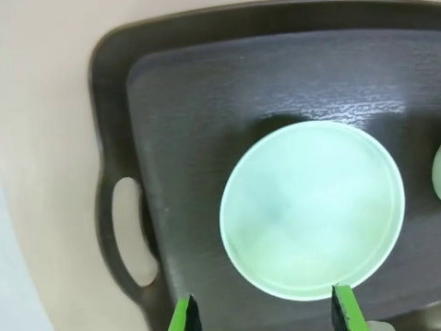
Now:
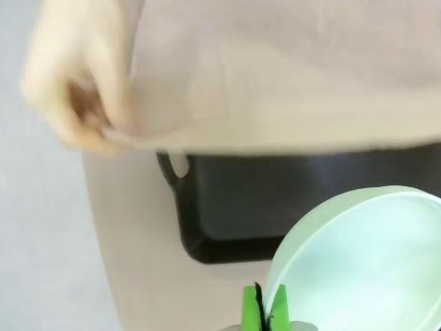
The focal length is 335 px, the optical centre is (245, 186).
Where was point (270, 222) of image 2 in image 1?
[276, 325]
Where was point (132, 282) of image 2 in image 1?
out of view
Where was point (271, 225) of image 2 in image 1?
[278, 327]
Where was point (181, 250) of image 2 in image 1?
out of view
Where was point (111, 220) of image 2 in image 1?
[71, 325]
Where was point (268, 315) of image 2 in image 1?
on the gripper
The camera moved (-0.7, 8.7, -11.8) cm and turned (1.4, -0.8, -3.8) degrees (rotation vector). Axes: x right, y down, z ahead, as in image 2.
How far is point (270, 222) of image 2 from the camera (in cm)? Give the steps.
In image 1: (276, 325)
Lens distortion: too large to triangulate
Depth by eye ≈ 38.9 cm
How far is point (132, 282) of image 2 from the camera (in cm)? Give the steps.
In image 1: out of view, so can't triangulate
Depth by eye ≈ 41.0 cm
